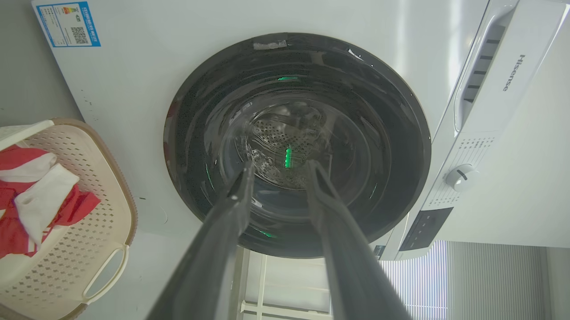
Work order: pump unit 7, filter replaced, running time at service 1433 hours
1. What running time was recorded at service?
1433 hours
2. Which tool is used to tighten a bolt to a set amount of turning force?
a torque wrench
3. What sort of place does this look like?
It looks like a bright indoor laundry area.
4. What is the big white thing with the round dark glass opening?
a front-loading washing machine
5. Given the basket at (83, 178) and the surface at (437, 75), return the one farther from the camera.
the basket at (83, 178)
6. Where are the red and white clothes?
They are in a beige basket with holes in its sides.
